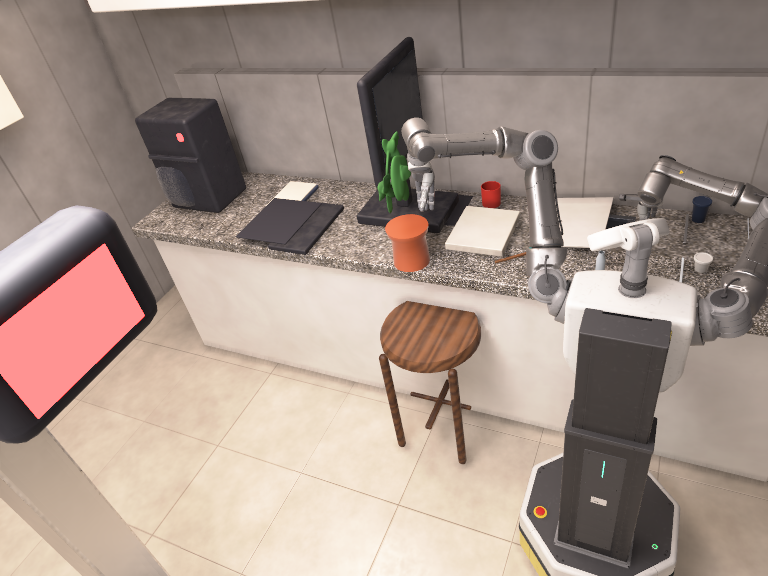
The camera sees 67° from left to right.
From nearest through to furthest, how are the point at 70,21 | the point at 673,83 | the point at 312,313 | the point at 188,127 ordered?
the point at 673,83
the point at 188,127
the point at 312,313
the point at 70,21

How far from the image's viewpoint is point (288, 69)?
279.2 centimetres

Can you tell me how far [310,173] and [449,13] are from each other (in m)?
1.072

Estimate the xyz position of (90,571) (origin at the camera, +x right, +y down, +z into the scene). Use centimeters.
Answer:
(-82.4, 79.6, 163.8)

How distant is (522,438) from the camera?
2712mm

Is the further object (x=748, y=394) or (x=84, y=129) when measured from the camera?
(x=84, y=129)

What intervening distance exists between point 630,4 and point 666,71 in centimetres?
28.0

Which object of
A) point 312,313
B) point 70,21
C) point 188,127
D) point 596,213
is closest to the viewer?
point 596,213

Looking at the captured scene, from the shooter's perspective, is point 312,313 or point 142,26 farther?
point 142,26

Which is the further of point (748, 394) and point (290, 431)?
point (290, 431)

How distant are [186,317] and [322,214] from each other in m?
1.553

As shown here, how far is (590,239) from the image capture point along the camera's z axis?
1482 mm

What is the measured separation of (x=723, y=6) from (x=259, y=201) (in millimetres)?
2115

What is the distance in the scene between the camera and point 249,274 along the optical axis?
2.907 metres

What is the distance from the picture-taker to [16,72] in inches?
114.09

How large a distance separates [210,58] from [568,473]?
2637 millimetres

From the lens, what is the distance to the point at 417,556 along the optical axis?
2361mm

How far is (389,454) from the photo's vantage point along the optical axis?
2.755 meters

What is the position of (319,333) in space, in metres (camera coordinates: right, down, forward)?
(-0.330, 0.233, 2.984)

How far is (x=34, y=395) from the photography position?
30.11 inches

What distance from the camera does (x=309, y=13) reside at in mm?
2671

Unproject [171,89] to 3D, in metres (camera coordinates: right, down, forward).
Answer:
(-1.207, -1.127, 3.313)

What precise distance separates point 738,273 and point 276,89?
2.146 m
